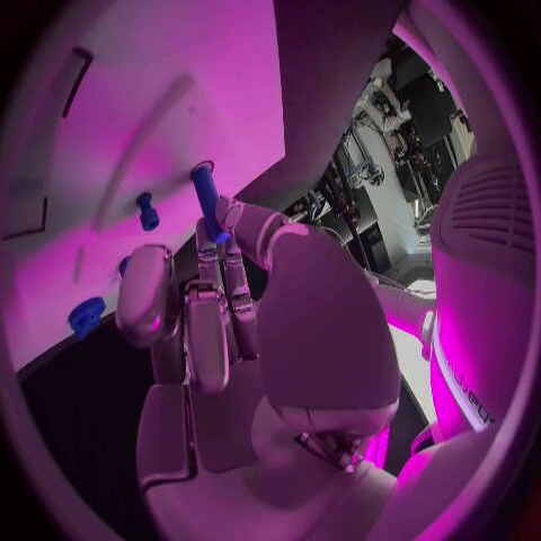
Checking: how far is the spot at (259, 168) from my camera right now in centimeters?
18.4
Tell me how far into the scene the blue peg at (206, 197) sits, measured from the camera. [centimeters]
10.3
Compare the spot at (274, 111) with the spot at (281, 126): which one is closer to the camera?
spot at (274, 111)
Which is the more distant of the spot at (237, 143) and the spot at (306, 173)?
spot at (306, 173)
How far into the scene is the spot at (183, 171), counting from the camera in centimeters?
9.6
how far is the blue peg at (206, 197) from the spot at (259, 168) in real life
[centimeters]
10.9
